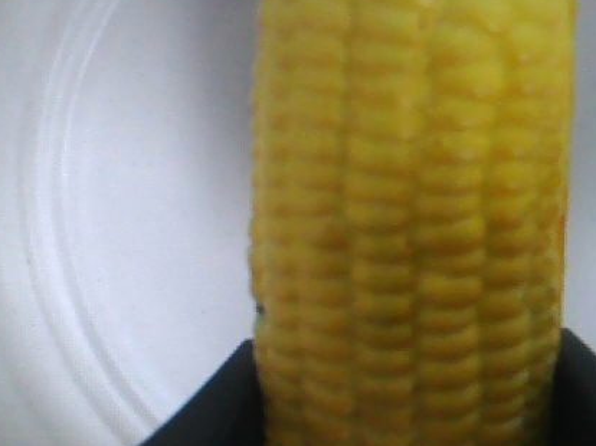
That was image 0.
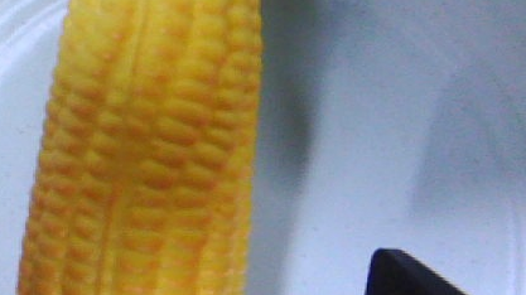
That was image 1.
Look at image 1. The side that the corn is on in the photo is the left.
